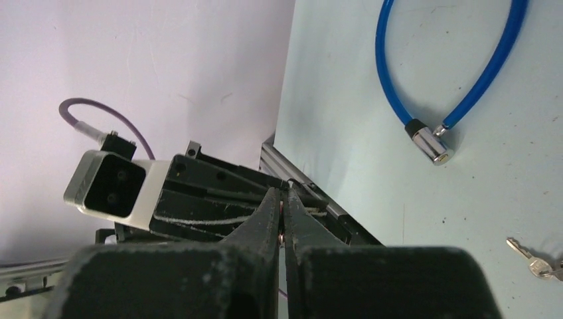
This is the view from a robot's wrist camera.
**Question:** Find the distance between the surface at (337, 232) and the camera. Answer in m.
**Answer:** Roughly 0.491 m

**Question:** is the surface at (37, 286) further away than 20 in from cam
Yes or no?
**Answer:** Yes

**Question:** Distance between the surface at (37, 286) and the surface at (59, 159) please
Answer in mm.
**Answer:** Roughly 320 mm

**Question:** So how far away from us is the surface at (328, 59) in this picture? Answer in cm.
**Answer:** Roughly 51.3 cm

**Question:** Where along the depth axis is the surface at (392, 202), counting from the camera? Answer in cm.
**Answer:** Roughly 39.2 cm

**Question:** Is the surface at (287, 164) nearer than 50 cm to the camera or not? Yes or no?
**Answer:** No

